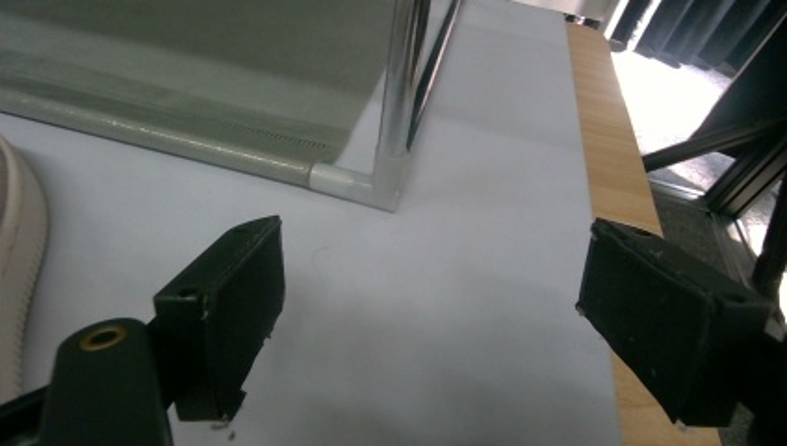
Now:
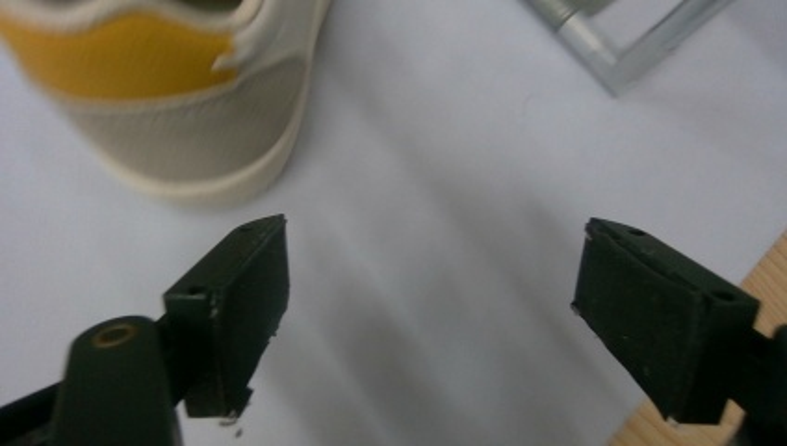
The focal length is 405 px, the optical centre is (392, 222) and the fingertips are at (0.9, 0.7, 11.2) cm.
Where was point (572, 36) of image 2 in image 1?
[323, 182]
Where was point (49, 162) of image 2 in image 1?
out of view
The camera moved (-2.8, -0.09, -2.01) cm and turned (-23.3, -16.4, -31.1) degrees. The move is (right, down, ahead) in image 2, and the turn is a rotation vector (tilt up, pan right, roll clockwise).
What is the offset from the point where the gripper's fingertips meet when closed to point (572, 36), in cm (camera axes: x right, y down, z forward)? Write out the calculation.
Same point in image 1: (323, 182)
Lens distortion: small
With the camera's turn undone = (323, 182) rotated by (23.3, 16.4, 31.1) degrees = (519, 3)
Parallax in x = 519 - 572 = -53 px
Pixels from centre = 519 - 392 = 127 px
Depth = (focal length · move right - pixels from centre · move ahead) / parallax = (405 · (-2.8) - 127 · (-2.01)) / (-53) = (-1134 - (-255.27)) / (-53) = -878.73 / (-53) = 16.6 cm
Right of the camera = (x - centre x) · depth / focal length = (572 - 392) · 16.6 / 405 = 7.4 cm
Down from the camera = (y - centre y) · depth / focal length = (36 - 222) · 16.6 / 405 = -7.6 cm
From the fingertips = (right, down, depth) - fingertips = (7.4, -7.6, 16.6) - (0.9, 0.7, 11.2) = (6.5, -8.3, 5.4) cm
Would the fingertips close on that exact spot? no
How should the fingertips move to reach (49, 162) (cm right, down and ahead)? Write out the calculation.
Same point in image 1: out of view, so can't triangulate
Depth by eye ≈ 13.1 cm
Right of the camera = (x - centre x) · depth / focal length = (49 - 392) · 13.1 / 405 = -11.1 cm
Down from the camera = (y - centre y) · depth / focal length = (162 - 222) · 13.1 / 405 = -1.9 cm
From the fingertips = (right, down, depth) - fingertips = (-11.1, -1.9, 13.1) - (0.9, 0.7, 11.2) = (-12.0, -2.6, 1.9) cm
Would the fingertips close on that exact spot? no
